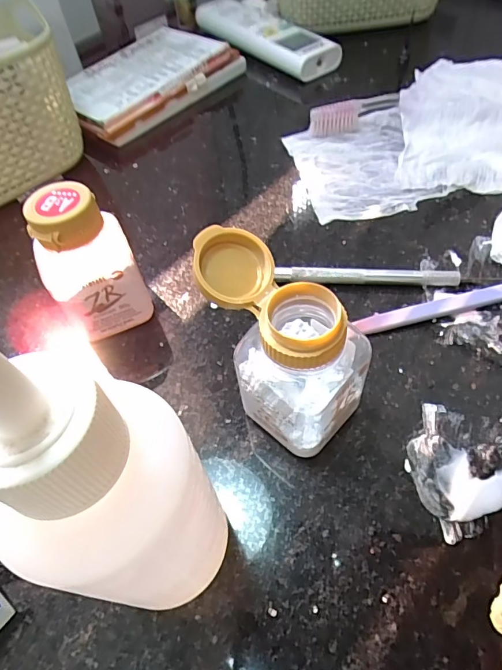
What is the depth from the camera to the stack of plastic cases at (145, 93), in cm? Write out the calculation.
Edges: (80, 125), (225, 42)
True size across the line of sight ≈ 14.7 cm
Size in the image = √((225 − 80)² + (125 − 42)²) = 167 px
Focal length ≈ 430 px
Distance from the camera = focal length × true size ÷ size in the image = 430 × 14.7 ÷ 167 = 37.9 cm
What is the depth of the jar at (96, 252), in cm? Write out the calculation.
Edges: (51, 182), (116, 334)
True size across the line of sight ≈ 8.0 cm
Size in the image = √((116 − 51)² + (334 − 182)²) = 165 px
Distance from the camera = focal length × true size ÷ size in the image = 430 × 8.0 ÷ 165 = 20.8 cm
